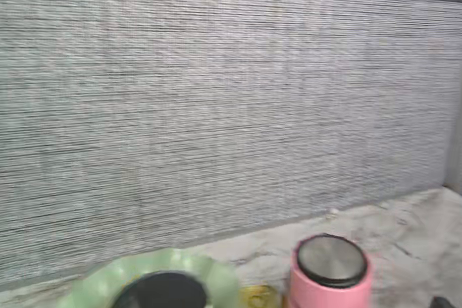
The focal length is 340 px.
To hold on to the lid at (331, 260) with a single half-width crop, which side should I cut away, left or right?
(A) left
(B) right

A

Does the lid fall inside the right half of the frame?
(A) yes
(B) no

A

